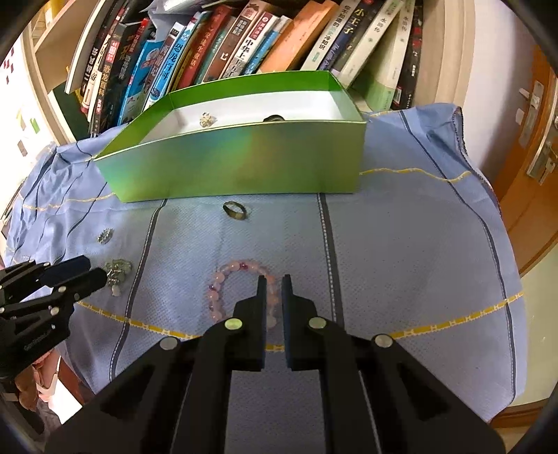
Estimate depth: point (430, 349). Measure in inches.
about 3.9in
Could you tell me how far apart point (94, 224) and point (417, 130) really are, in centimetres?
about 48.5cm
